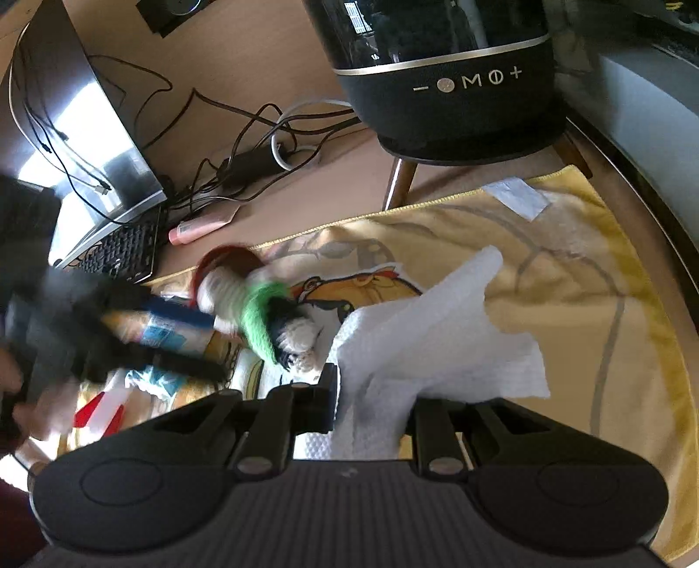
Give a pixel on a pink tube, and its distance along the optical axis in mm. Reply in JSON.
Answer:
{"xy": [201, 227], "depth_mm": 431}

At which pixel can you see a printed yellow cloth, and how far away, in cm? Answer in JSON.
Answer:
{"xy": [590, 284], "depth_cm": 18.3}

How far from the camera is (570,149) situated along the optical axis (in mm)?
243

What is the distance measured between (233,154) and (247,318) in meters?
0.373

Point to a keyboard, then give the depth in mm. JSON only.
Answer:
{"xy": [122, 249], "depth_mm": 468}

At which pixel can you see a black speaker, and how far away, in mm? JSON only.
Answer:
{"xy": [446, 88], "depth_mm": 180}

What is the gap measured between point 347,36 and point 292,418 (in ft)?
0.859

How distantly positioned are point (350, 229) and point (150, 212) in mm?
389

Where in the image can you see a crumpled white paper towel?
(437,341)

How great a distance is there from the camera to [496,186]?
0.882 ft

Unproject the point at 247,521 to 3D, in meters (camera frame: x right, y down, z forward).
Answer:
(-0.016, 0.036, 0.040)

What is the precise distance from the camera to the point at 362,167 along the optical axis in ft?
1.266

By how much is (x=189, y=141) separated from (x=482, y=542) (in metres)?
0.603

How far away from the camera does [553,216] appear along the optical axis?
0.747 ft

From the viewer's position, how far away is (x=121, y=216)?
409 millimetres

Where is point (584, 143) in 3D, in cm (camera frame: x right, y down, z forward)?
(24.9, -15.7, 24.8)

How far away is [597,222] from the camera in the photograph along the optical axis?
205 millimetres

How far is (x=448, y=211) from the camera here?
278 mm

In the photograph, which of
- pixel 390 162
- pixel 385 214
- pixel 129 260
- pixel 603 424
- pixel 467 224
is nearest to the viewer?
pixel 603 424

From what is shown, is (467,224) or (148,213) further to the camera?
(148,213)

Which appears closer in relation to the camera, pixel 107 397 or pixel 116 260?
pixel 107 397

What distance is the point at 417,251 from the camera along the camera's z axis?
265 mm

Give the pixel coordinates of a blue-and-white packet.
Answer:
(175, 337)
